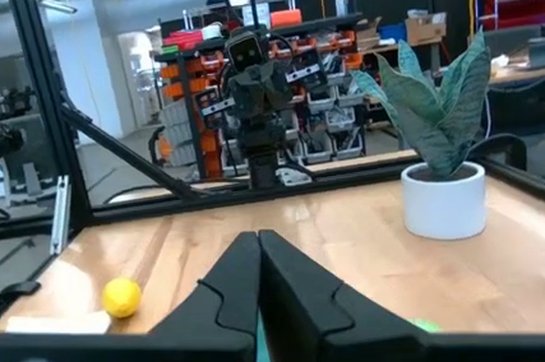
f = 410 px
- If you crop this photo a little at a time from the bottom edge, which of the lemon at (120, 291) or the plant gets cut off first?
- the lemon
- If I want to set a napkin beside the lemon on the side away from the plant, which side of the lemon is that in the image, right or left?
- left
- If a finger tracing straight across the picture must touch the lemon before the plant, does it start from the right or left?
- left
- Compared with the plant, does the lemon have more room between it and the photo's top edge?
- yes
